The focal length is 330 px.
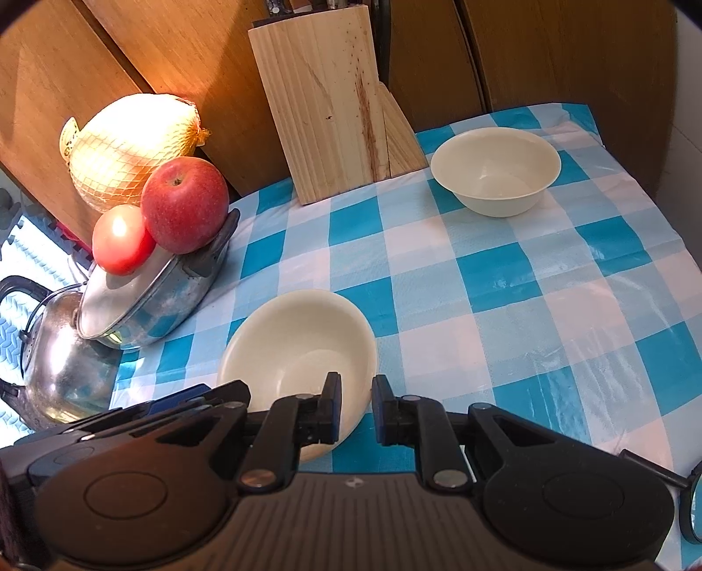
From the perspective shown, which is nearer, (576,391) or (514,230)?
(576,391)

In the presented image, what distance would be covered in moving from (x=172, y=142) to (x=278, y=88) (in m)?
0.125

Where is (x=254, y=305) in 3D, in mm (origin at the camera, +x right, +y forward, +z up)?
(-98, 312, 0)

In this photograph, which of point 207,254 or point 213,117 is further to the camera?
point 213,117

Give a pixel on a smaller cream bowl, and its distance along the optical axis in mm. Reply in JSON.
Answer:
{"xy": [496, 169], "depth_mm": 273}

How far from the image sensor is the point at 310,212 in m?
0.361

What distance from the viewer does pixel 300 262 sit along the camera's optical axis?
31.6 cm

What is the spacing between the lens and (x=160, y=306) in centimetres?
28.8

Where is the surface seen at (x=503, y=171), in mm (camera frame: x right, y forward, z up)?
(142, 270, 127)

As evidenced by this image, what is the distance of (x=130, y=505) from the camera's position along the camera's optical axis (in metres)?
0.040

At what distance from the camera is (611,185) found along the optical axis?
0.741 feet

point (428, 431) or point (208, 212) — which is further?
point (208, 212)

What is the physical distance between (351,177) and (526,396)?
28.0 cm

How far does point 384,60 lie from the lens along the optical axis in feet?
0.809

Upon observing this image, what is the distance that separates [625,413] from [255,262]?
1.200 ft

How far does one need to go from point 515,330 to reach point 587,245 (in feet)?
0.330

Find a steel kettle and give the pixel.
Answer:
(57, 374)

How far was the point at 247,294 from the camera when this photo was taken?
325mm

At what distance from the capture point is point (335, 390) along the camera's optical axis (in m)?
0.117
